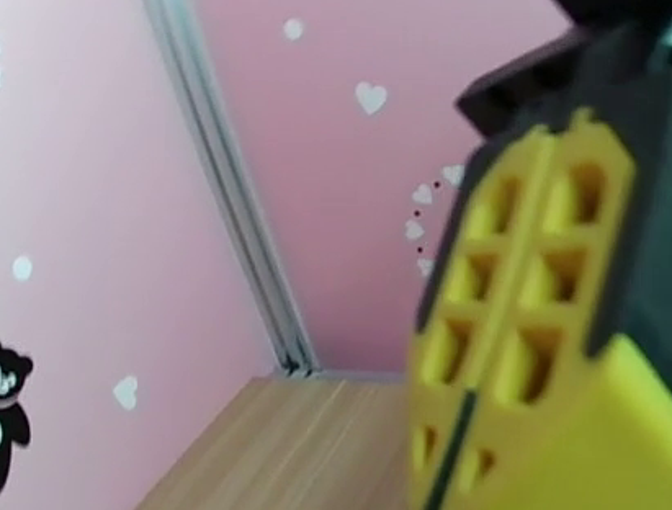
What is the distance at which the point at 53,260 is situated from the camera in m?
0.66

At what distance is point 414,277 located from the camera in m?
0.80

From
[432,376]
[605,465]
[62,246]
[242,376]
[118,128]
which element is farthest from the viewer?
[242,376]

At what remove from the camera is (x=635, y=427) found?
72mm

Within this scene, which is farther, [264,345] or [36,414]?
[264,345]

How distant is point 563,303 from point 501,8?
58.3 cm

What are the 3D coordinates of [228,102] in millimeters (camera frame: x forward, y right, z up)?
(824, -133, 190)

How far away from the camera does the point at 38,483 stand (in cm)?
61.0

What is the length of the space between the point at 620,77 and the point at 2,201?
2.106 feet

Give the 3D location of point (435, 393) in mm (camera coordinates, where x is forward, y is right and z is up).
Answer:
(103, 15, -21)

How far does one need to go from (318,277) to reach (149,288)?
22.0 centimetres

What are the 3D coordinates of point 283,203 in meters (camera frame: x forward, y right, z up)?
(0.850, -0.064, 0.064)

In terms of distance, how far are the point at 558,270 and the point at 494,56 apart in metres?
0.59

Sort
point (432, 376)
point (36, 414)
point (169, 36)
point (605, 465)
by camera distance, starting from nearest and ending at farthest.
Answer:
point (605, 465) → point (432, 376) → point (36, 414) → point (169, 36)

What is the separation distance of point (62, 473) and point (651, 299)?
0.68 metres

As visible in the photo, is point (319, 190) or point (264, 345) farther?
point (264, 345)

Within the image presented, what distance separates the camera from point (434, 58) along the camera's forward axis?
26.29 inches

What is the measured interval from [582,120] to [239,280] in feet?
2.64

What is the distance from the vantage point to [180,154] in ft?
2.70

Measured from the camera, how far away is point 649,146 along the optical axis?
80 mm

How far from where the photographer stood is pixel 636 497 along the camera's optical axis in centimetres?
7.7

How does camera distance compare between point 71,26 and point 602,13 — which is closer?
point 602,13

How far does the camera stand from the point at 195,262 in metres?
0.83
